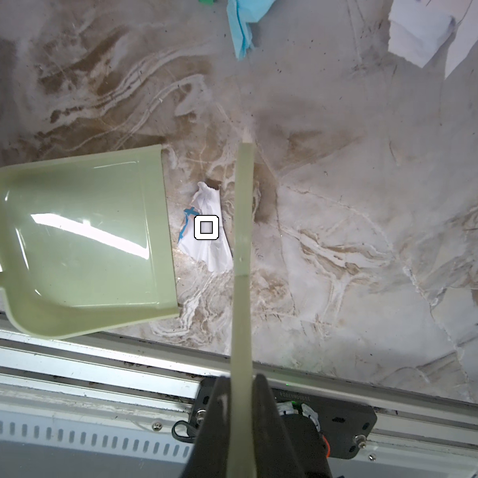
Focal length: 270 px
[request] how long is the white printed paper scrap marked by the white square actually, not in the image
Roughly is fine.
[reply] 62 mm
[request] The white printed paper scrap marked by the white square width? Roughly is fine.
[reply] 36 mm
